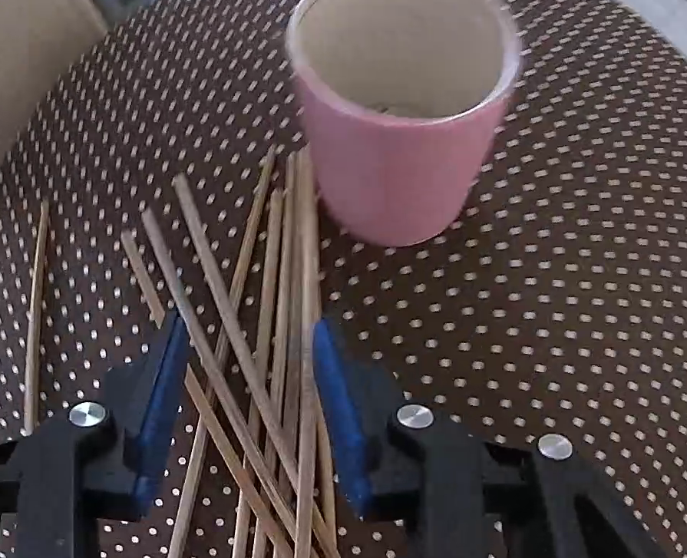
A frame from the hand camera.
Depth reading at the spot at 322,153, in centimetres? Leave out the unit.
=> 17.2
Locate the round brown polka-dot table and estimate the distance from the camera (centimetres). (Use "null" if it's out of view.)
=> 595,324, 21.1 cm
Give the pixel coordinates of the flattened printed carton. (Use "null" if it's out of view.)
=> null
